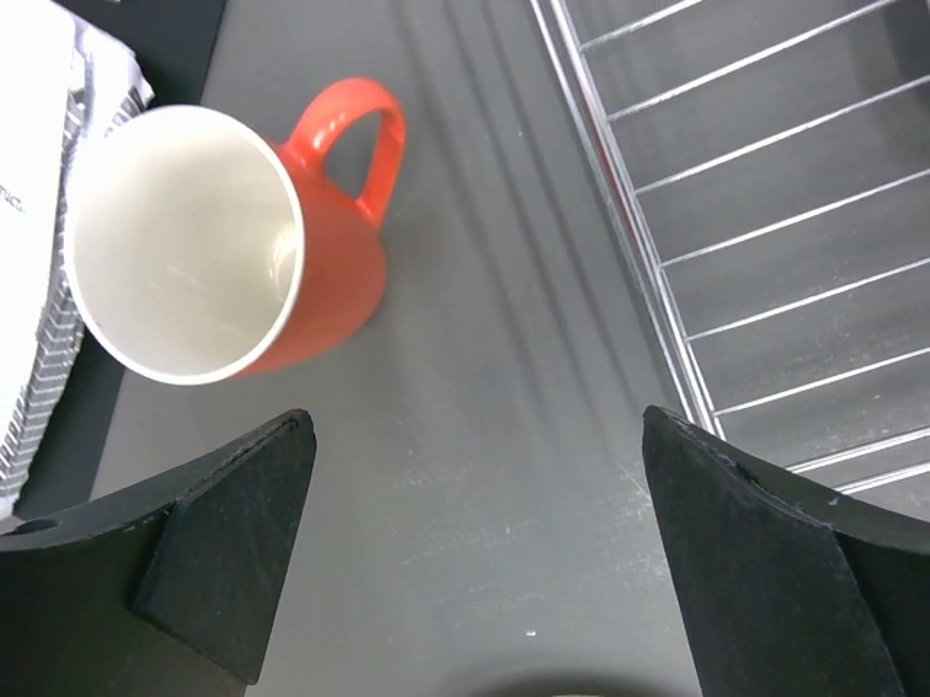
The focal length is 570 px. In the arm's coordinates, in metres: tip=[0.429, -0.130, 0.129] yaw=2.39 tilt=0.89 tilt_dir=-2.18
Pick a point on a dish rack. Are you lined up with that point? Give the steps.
Dish rack: at (753, 131)
Going straight down, the gripper lands at: (523, 393)
Offset right in the image ~ 0.096 m
Offset up in the image ~ 0.107 m
Image right, in the arm's axes = (cos(yaw), sin(yaw)) = (cos(2.39), sin(2.39)) = (-0.731, 0.683)
Image up, in the arm's axes = (-sin(yaw), cos(yaw)) = (-0.683, -0.731)
Move = offset right * image right + offset up * image up = 0.096 * (-0.731, 0.683) + 0.107 * (-0.683, -0.731) = (-0.143, -0.013) m
New position = tip + move = (0.429, -0.130) + (-0.143, -0.013) = (0.286, -0.143) m
Length of the move = sqrt((-0.143)**2 + (-0.013)**2) = 0.144 m
Lined up (within 0.02 m)? 0.144 >= 0.02, so no
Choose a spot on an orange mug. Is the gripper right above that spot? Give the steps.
Orange mug: at (221, 262)
Going straight down, the gripper lands at: (523, 393)
Offset right in the image ~ -0.121 m
Offset up in the image ~ 0.058 m
Image right, in the arm's axes = (cos(yaw), sin(yaw)) = (cos(2.39), sin(2.39)) = (-0.731, 0.683)
Image up, in the arm's axes = (-sin(yaw), cos(yaw)) = (-0.683, -0.731)
Move = offset right * image right + offset up * image up = -0.121 * (-0.731, 0.683) + 0.058 * (-0.683, -0.731) = (0.049, -0.125) m
New position = tip + move = (0.429, -0.130) + (0.049, -0.125) = (0.478, -0.255) m
Length of the move = sqrt(0.049**2 + (-0.125)**2) = 0.134 m
Lined up (within 0.02 m)? 0.134 >= 0.02, so no
